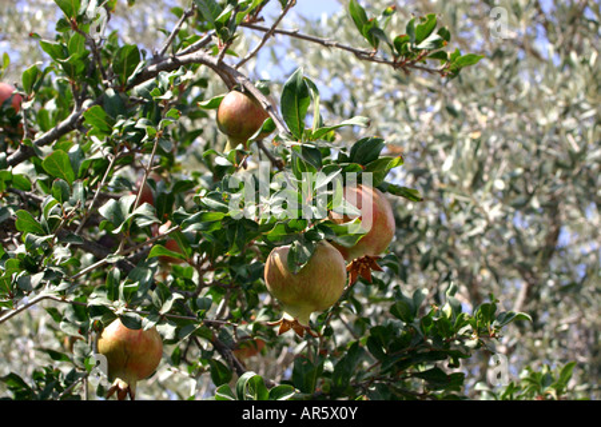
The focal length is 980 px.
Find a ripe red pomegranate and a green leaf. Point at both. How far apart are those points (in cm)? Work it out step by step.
Ripe red pomegranate: at (305, 283), depth ≈ 83.8 cm
Green leaf: at (295, 103), depth ≈ 86.1 cm
Gap across the image ≈ 15.7 cm
Depth gap = 86.1 - 83.8 = 2.3 cm
Straight-line distance = √(gap across the image² + depth gap²) = √(15.7² + 2.3²) = 15.9 cm
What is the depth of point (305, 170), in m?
0.839
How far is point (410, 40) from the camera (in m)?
1.125
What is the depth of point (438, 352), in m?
1.049
